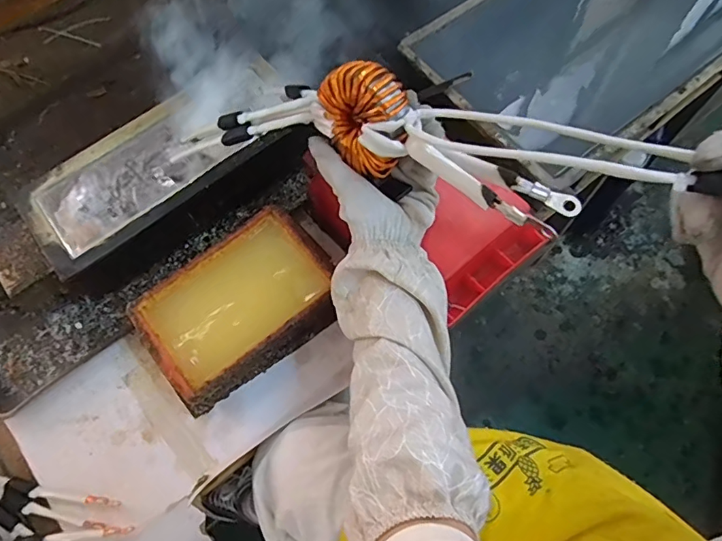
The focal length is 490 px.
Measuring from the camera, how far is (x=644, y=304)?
136.4 cm

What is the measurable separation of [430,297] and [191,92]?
0.391 meters

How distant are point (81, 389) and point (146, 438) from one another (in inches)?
3.81

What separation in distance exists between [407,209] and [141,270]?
0.353m

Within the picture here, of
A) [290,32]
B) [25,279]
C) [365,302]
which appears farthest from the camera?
[290,32]

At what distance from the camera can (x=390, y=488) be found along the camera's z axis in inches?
12.28

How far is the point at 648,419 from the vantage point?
4.210 ft

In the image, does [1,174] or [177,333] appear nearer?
[177,333]

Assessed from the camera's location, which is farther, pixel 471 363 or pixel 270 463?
pixel 471 363

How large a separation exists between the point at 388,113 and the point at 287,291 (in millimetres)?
217

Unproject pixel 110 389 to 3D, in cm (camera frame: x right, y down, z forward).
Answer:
(-28.1, 13.4, 54.1)

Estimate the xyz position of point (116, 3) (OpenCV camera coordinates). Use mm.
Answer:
(-404, -442, 797)

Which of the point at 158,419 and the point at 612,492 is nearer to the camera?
the point at 612,492

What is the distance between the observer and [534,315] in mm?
1381

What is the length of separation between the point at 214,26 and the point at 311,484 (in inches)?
21.81

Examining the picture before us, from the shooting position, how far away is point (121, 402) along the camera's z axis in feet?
1.759

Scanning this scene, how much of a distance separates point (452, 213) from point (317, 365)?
0.741 feet

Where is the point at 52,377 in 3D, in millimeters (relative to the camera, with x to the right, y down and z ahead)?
(-347, 120, 541)

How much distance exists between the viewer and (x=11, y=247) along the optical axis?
0.533 meters

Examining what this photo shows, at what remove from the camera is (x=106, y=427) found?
1.719 ft

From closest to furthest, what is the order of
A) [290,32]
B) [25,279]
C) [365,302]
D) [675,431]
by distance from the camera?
[365,302], [25,279], [290,32], [675,431]

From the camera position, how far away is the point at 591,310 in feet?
4.535

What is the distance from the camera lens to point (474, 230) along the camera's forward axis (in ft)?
1.626
